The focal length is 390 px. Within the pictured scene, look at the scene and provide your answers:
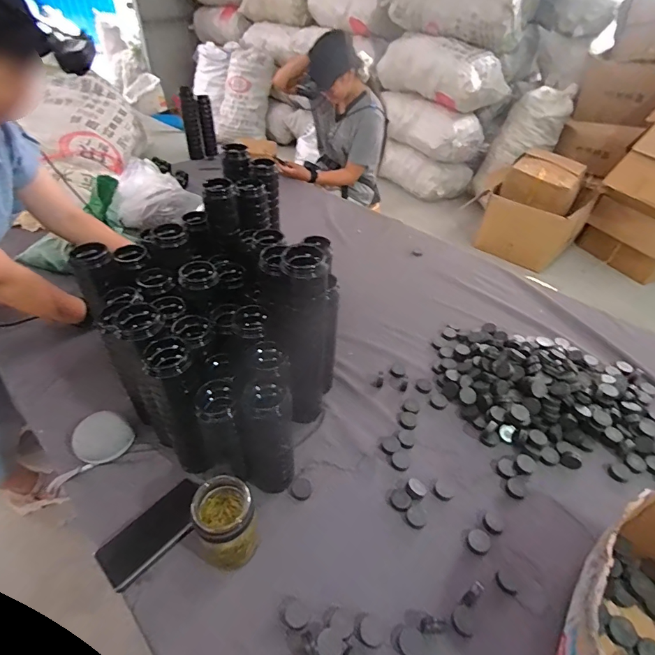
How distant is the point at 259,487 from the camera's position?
0.62 metres

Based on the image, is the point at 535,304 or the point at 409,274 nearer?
the point at 535,304

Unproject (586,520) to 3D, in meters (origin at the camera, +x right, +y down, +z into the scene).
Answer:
(0.440, 0.327, 0.663)

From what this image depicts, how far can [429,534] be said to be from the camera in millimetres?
611

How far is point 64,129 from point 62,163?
21.1 cm

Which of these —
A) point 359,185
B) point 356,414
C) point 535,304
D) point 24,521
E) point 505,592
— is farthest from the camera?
point 359,185

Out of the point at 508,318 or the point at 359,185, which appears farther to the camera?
the point at 359,185

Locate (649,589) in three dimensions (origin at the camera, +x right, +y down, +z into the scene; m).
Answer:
(0.445, 0.362, 0.540)

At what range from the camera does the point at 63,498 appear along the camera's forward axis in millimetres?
1261

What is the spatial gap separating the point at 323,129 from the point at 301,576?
1797 millimetres

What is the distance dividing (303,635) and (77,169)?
1485 millimetres

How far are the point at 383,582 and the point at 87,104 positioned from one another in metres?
1.80

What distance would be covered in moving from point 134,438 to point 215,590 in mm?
290

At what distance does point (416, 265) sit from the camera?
136.6cm

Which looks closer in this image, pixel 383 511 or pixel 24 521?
pixel 383 511

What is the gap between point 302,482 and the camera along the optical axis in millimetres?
649

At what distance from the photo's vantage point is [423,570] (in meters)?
0.57

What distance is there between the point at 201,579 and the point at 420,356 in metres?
0.60

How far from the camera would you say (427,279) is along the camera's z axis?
135.0cm

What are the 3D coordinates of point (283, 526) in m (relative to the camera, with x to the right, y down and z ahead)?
(-0.067, 0.307, 0.602)

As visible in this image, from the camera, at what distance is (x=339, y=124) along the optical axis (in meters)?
1.66

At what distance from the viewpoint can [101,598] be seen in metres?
1.20

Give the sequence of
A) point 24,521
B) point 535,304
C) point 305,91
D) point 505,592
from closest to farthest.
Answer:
point 505,592, point 535,304, point 24,521, point 305,91
